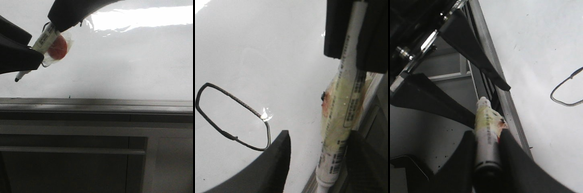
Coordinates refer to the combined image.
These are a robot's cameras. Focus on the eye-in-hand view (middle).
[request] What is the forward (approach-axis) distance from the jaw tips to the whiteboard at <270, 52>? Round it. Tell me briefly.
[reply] 13 centimeters or so.
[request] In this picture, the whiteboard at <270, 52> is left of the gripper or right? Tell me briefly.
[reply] Pretty sure it's left.
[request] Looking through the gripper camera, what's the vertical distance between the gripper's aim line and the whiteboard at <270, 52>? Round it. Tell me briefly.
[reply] 3 centimeters up in the wrist view.
